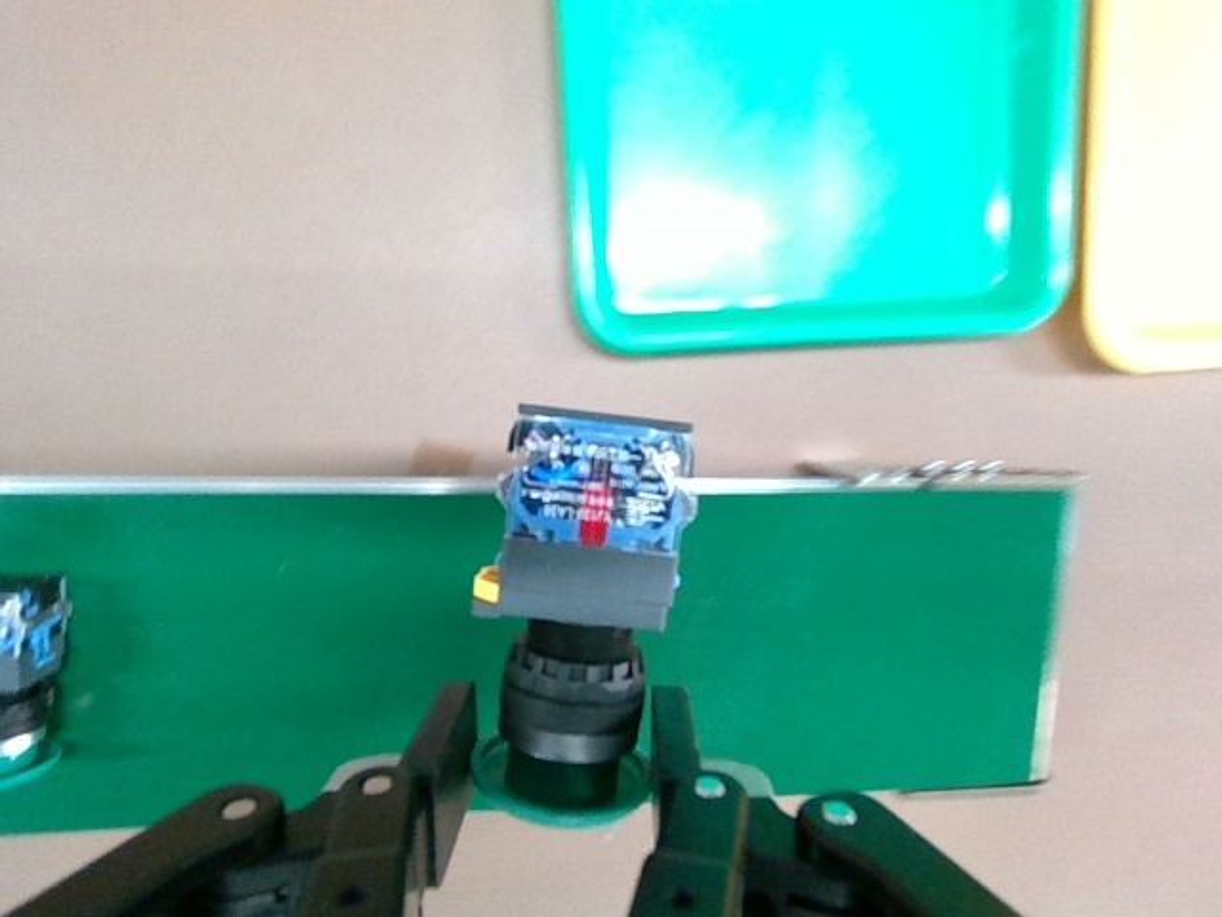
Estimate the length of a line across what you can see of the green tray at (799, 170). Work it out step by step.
True span ≈ 25.5 cm
Opposite edges: (568, 176), (1074, 176)
Apparent span = 1074 − 568 = 506 px
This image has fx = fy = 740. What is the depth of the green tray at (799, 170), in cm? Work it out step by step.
Distance from the camera = focal length × true span ÷ apparent span = 740 × 25.5 ÷ 506 = 37.3 cm
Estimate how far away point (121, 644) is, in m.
0.301
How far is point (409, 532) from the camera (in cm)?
30.8
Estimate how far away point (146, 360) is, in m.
0.357
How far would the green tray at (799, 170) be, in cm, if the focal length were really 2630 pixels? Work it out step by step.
Distance from the camera = focal length × true span ÷ apparent span = 2630 × 25.5 ÷ 506 = 132.5 cm
